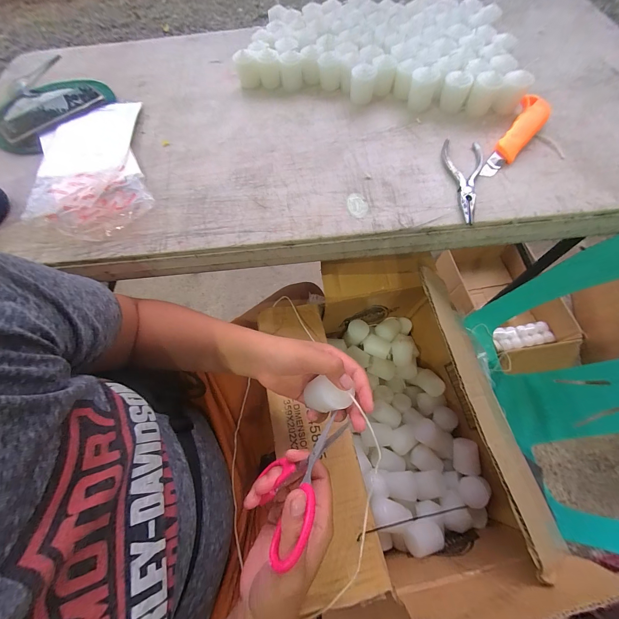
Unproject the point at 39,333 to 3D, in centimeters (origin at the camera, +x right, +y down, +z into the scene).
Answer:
(-18.1, 1.6, 18.6)

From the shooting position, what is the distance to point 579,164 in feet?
1.251

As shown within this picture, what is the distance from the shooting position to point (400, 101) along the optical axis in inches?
17.94

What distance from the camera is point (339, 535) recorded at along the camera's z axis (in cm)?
31.0

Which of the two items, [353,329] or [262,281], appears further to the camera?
[262,281]

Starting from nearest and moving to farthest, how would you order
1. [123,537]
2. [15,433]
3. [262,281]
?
[15,433] → [123,537] → [262,281]

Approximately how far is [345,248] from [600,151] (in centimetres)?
39.2

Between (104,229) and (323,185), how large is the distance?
288 millimetres

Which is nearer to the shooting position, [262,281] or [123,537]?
[123,537]

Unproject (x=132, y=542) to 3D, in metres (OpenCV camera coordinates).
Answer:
(-0.131, 0.173, 0.205)

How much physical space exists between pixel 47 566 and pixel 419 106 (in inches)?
25.06

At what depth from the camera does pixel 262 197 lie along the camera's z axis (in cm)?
36.9

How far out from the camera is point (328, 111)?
1.496ft

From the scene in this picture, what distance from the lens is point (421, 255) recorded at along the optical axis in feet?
1.522

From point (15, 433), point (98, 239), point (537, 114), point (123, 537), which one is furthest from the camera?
point (537, 114)

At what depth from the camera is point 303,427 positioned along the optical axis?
351 millimetres

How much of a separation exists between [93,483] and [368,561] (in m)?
0.286

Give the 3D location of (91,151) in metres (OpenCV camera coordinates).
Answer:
(-0.322, -0.233, 0.409)

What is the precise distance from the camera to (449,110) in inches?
17.32

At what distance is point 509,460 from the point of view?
30.8cm

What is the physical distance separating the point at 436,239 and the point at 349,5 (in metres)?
0.525

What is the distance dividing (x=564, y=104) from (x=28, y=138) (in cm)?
83.0

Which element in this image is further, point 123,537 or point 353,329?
point 353,329
